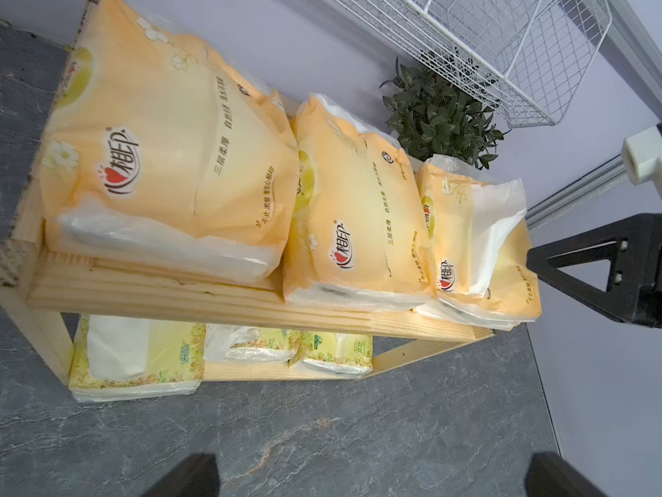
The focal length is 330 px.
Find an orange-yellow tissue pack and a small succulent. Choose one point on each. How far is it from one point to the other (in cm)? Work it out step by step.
Orange-yellow tissue pack: pixel (164, 175), depth ≈ 14.7 cm
Small succulent: pixel (442, 122), depth ≈ 43.2 cm
Difference in the image plane ≈ 24.3 cm
Depth difference = 43.2 - 14.7 = 28.5 cm
Distance = √(difference in the image plane² + depth difference²) = √(24.3² + 28.5²) = 37.5 cm
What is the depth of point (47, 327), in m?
0.18
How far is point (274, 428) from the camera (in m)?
0.38
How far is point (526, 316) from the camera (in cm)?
27.9
